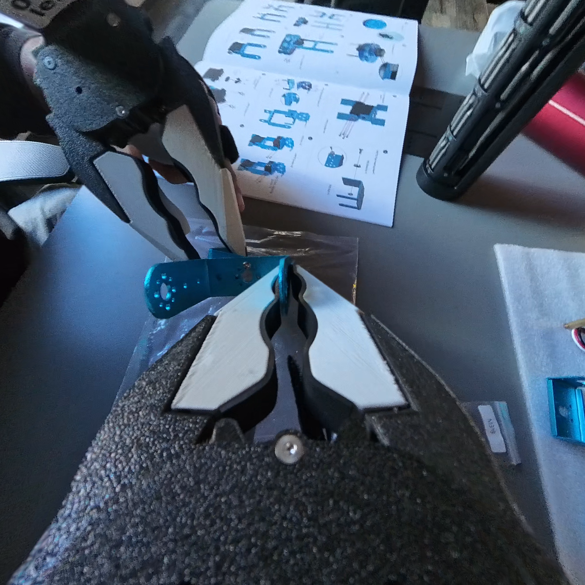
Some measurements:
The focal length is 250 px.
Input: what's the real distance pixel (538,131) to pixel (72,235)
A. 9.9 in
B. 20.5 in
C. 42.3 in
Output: B
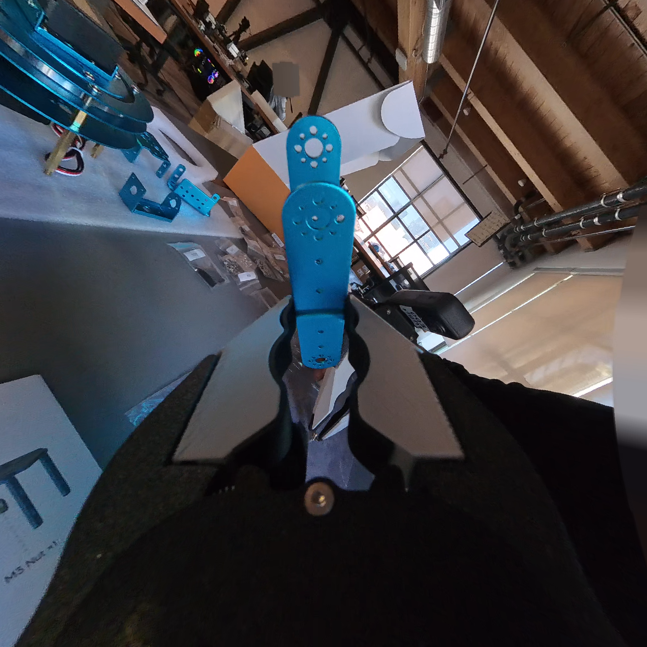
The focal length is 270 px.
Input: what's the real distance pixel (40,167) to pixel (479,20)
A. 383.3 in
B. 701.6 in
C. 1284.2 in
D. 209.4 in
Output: D
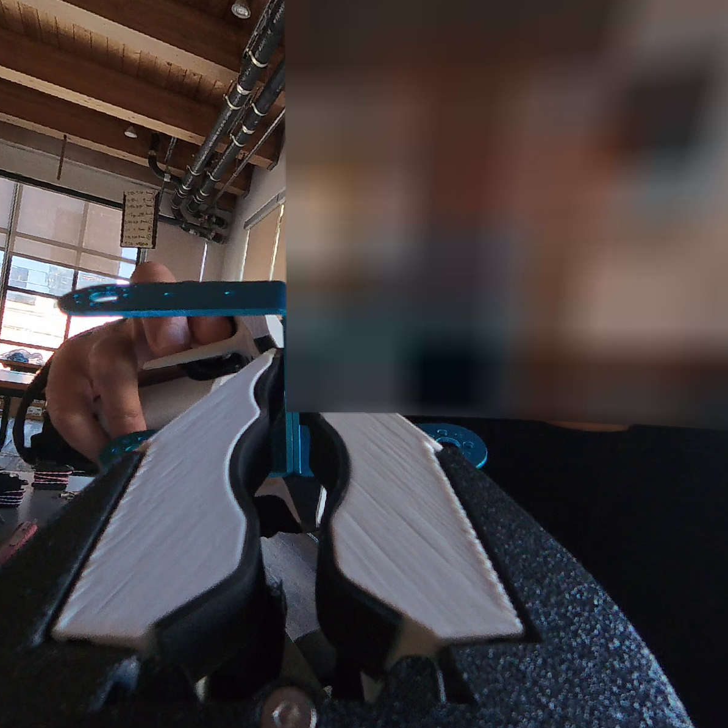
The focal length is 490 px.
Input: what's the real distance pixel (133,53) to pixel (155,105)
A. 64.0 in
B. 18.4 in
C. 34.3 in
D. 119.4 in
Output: B
